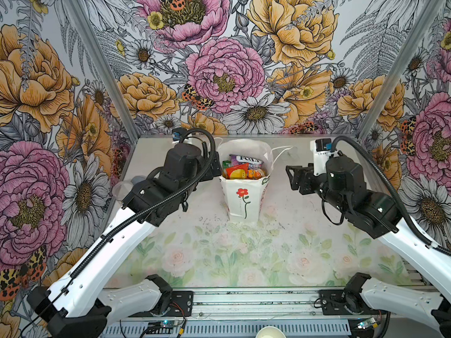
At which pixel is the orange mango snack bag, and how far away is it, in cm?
(252, 174), 82.6 cm
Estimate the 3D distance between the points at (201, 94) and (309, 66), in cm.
48.1
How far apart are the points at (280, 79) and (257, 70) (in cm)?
11.1
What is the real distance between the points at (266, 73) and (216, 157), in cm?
56.3
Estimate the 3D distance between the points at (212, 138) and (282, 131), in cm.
82.1
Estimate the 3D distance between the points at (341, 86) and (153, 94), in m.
0.846
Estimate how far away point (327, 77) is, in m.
1.023
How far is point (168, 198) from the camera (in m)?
0.424
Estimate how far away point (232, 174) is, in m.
0.833
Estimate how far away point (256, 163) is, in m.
0.881
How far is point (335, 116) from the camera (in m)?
1.195
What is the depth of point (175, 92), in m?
1.065
